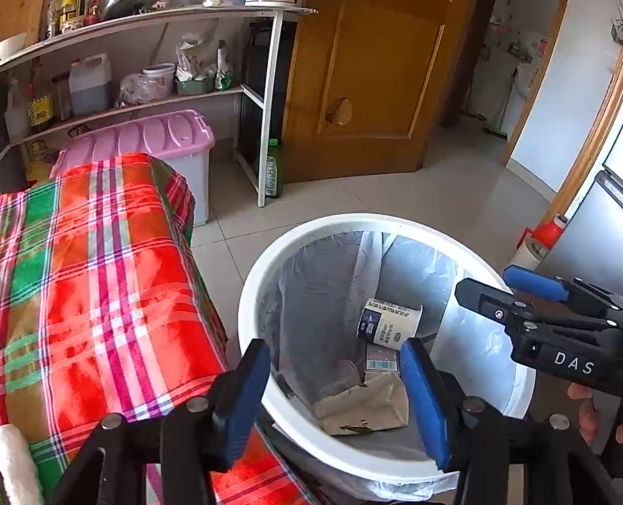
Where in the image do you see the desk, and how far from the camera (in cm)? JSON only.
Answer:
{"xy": [89, 272], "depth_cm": 20.2}

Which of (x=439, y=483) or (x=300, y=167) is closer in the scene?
(x=439, y=483)

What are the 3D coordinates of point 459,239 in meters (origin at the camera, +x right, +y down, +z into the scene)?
(0.627, -0.060, 1.190)

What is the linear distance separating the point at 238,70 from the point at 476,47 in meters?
2.311

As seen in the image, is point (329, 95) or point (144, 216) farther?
point (329, 95)

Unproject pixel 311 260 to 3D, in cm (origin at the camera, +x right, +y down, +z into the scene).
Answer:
(-0.1, 0.8, 28.5)

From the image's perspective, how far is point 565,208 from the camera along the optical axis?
833mm

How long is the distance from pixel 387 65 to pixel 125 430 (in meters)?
1.328

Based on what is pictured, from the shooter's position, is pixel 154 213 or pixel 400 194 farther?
pixel 400 194

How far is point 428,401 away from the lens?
78mm

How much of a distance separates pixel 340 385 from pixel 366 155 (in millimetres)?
1205

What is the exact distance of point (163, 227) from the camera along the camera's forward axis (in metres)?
0.259

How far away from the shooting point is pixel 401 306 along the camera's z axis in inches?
13.42

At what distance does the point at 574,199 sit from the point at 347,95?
3.163 ft

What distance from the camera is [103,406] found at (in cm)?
13.4

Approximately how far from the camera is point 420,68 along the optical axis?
43.48 inches

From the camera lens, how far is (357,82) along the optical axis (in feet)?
3.490

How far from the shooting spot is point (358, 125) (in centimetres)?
120.8
